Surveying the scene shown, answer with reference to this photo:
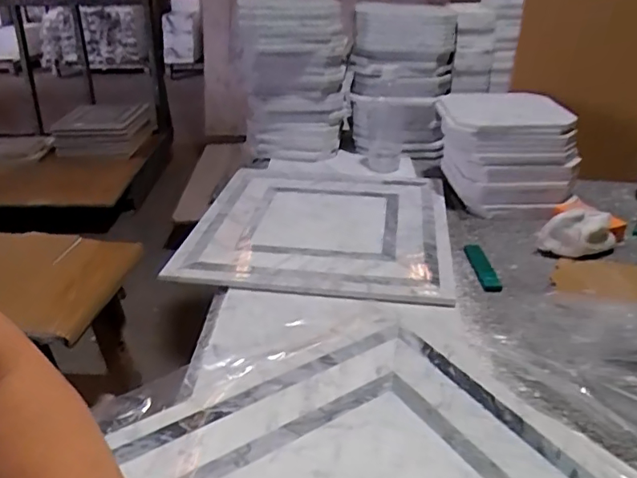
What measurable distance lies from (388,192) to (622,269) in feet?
1.322

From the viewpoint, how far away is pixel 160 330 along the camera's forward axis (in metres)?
2.204

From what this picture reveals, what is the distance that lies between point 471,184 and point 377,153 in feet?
0.965

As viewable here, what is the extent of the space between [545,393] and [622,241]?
1.308 ft

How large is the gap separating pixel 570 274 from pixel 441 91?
51.6 cm

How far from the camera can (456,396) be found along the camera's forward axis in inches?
21.10

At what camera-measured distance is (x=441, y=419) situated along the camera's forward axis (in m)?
0.510

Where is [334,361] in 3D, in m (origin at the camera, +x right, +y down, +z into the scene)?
(0.017, 0.135, 0.589)

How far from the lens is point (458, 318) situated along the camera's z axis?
0.677 m

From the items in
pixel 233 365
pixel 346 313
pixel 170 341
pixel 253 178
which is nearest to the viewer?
pixel 233 365

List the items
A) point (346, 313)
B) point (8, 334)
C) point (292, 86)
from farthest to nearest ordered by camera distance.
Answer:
point (292, 86)
point (346, 313)
point (8, 334)

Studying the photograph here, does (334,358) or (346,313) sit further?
(346,313)

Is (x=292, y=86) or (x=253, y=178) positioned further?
(x=292, y=86)

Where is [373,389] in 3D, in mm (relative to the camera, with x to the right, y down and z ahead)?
(56, 154, 545)

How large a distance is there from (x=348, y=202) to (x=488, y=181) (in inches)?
9.43

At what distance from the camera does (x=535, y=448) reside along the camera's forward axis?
48.1cm

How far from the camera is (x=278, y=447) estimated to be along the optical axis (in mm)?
482

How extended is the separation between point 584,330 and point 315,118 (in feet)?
2.384

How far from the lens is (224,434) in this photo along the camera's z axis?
0.493 metres

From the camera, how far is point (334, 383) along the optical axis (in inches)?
21.78

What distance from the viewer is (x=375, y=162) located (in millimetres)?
1126

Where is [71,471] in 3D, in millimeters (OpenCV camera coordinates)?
(-132, 125, 285)

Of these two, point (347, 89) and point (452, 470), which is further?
point (347, 89)
